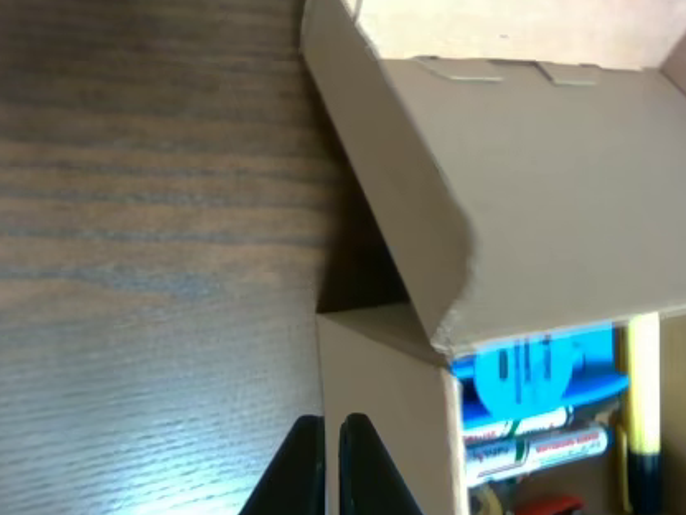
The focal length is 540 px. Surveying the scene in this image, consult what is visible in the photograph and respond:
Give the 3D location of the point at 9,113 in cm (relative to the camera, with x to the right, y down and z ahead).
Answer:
(-11.6, -5.0, 18.1)

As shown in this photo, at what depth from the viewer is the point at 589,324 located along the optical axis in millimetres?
155

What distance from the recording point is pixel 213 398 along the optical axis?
0.21 metres

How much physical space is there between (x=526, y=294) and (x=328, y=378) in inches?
3.81

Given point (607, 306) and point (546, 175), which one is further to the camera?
point (546, 175)

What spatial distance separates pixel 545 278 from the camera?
0.526 feet

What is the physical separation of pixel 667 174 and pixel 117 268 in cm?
21.8

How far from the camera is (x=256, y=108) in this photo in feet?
0.71

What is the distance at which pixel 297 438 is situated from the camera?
0.08 metres

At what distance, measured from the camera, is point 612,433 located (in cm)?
28.7

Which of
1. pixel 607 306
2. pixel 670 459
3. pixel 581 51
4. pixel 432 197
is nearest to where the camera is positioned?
pixel 432 197

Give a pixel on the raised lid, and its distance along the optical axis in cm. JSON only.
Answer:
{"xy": [573, 172], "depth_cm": 20.0}

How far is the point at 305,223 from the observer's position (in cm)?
22.5

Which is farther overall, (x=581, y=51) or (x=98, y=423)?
(x=581, y=51)

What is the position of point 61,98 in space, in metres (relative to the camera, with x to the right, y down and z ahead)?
(-0.101, -0.057, 0.188)

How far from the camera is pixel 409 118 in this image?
0.15 meters

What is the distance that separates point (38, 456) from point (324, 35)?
0.604 ft

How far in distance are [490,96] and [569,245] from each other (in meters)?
0.08
